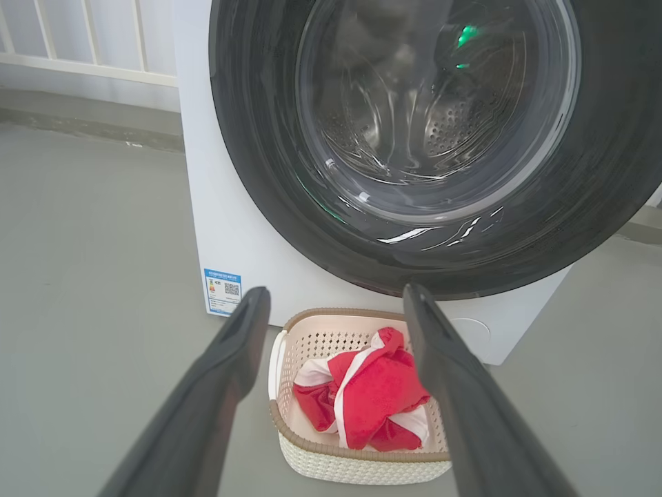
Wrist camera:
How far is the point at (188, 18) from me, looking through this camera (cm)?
38.6 cm.
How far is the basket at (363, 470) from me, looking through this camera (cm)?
39.9 cm.
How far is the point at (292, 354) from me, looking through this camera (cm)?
53.9 cm.
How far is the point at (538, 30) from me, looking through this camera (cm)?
34.0 cm.
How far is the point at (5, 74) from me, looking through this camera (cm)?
126.9 cm.
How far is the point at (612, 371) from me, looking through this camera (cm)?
69.6 cm.
